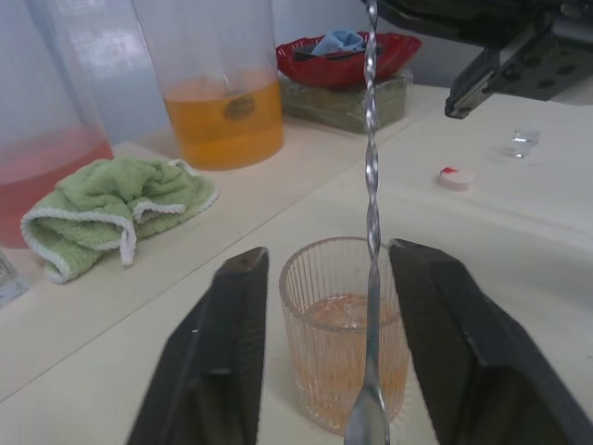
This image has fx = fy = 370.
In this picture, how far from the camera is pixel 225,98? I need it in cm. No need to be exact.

46 cm

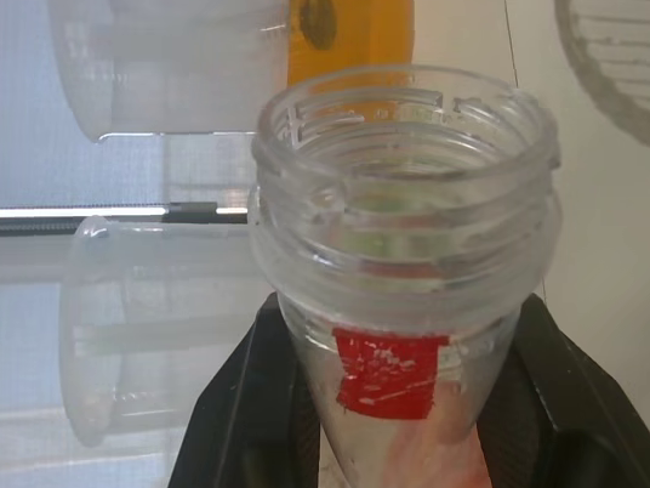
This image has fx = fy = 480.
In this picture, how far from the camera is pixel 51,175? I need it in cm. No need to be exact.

79 cm

